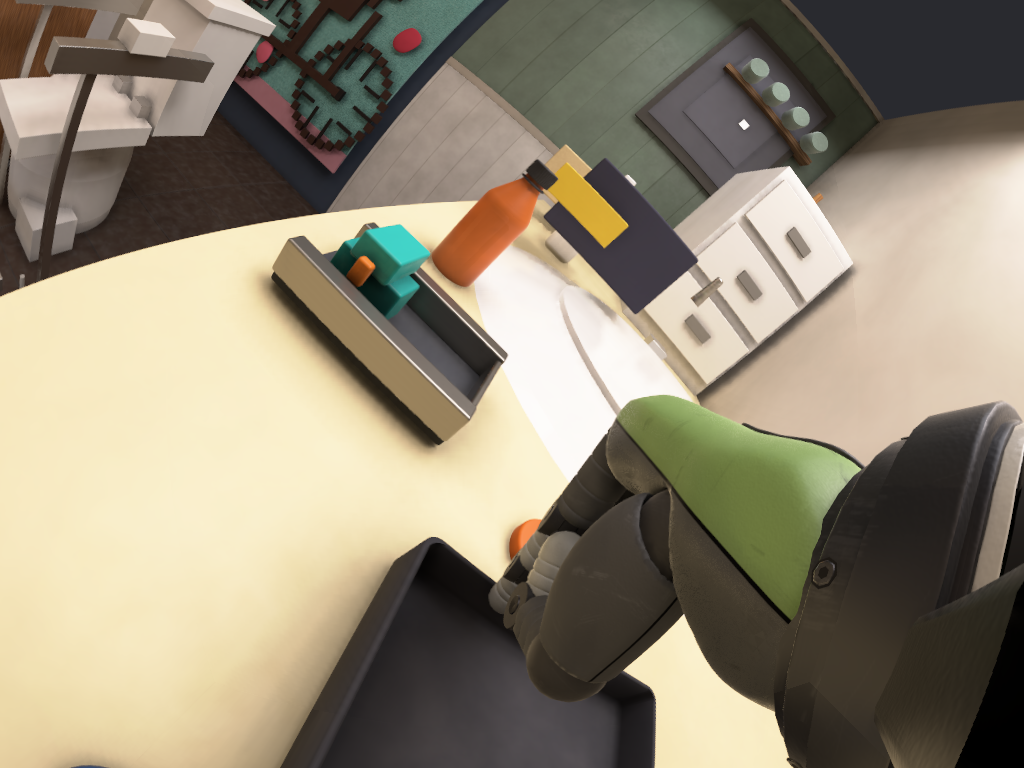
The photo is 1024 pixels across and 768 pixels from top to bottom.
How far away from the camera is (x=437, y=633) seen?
0.536 ft

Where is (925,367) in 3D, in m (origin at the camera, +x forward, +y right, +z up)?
(0.542, 0.739, 0.029)

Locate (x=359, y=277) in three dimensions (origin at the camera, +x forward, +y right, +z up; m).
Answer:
(0.226, -0.083, 0.058)

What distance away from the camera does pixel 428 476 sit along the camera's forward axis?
0.750 feet

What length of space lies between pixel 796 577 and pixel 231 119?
3084mm

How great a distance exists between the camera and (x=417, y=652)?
150mm

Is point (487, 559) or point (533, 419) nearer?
point (487, 559)

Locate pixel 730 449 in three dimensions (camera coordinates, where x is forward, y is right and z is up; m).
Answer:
(0.074, 0.041, -0.012)

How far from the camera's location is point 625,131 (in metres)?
1.696

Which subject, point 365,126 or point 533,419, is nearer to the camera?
point 533,419

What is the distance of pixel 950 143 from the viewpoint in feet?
2.514

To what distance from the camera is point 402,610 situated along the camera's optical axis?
0.160 meters

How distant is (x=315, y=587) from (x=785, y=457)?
0.157m

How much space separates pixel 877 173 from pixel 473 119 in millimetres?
1743

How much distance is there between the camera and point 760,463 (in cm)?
6.5

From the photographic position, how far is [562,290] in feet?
2.046

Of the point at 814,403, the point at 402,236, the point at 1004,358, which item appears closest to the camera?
the point at 402,236

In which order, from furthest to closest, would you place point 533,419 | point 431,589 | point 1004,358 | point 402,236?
point 1004,358
point 533,419
point 402,236
point 431,589

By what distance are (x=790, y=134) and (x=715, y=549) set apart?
7.029 feet

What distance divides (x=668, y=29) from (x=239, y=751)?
231.7 centimetres

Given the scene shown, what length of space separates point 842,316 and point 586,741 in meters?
1.082

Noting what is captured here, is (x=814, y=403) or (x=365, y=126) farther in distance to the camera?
(x=365, y=126)

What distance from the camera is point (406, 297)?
260mm
